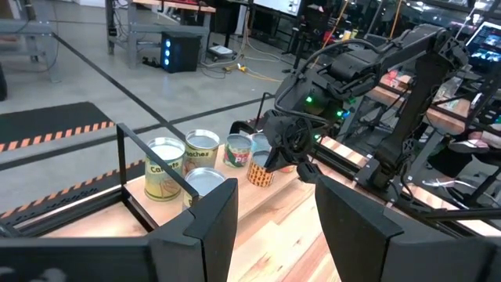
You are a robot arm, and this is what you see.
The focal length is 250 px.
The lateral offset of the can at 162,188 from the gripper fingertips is 7 inches to the left.
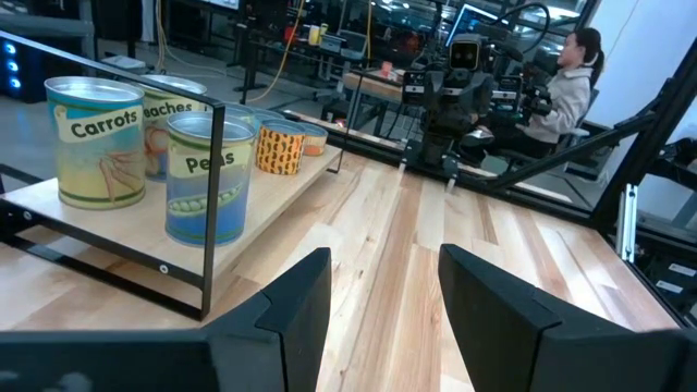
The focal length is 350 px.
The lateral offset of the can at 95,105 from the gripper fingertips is 8 inches to the left.
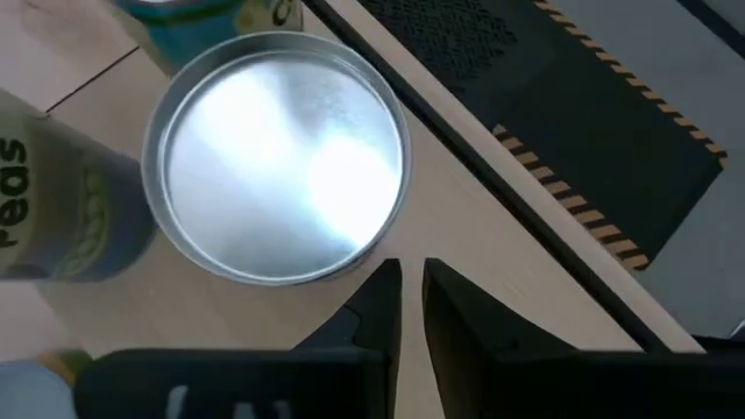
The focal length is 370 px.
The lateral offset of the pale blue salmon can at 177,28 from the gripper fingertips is 3 inches to the left.
